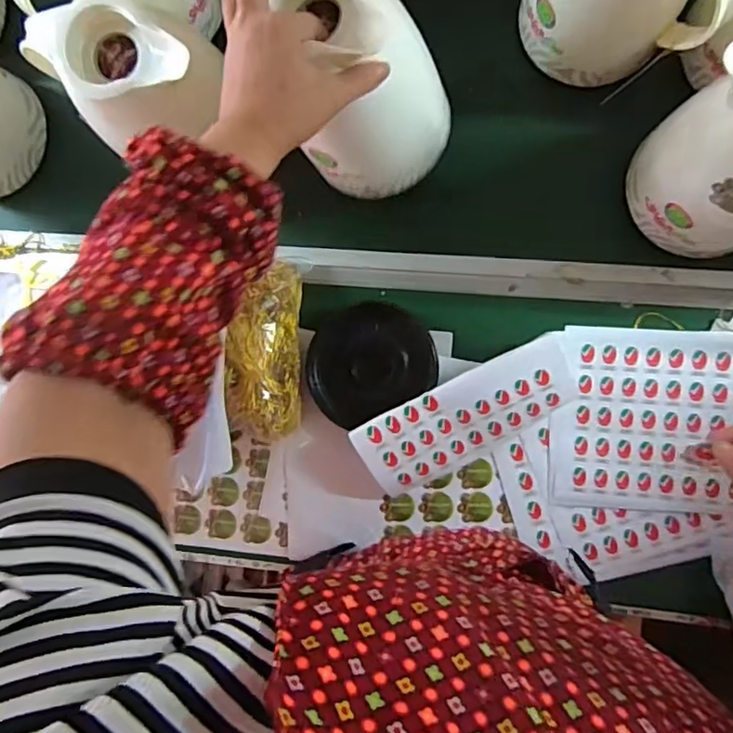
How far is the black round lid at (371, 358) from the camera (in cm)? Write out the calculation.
Opposite edges: (308, 390), (428, 329)
Physical span ≈ 14.3 cm
Span in pixels = √((428 - 308)² + (390 - 329)²) = 135 px
Focal length ≈ 580 px
Depth = focal length · physical span / span in pixels = 580 · 14.3 / 135 = 61.4 cm
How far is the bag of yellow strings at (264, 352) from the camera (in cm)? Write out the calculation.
Opposite edges: (275, 261), (274, 441)
Physical span ≈ 18.5 cm
Span in pixels = √((275 - 274)² + (441 - 261)²) = 180 px
Depth = focal length · physical span / span in pixels = 580 · 18.5 / 180 = 59.6 cm
